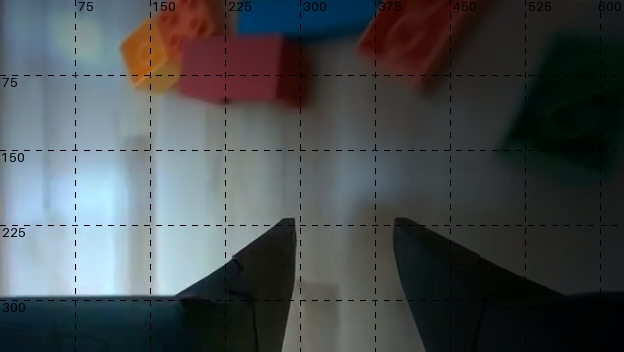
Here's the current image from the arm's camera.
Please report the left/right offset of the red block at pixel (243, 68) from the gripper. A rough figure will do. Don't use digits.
Four centimetres to the left.
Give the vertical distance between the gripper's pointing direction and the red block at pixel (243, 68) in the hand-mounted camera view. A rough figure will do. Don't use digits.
Five centimetres up.
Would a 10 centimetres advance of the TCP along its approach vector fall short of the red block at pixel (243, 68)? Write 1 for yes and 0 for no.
0
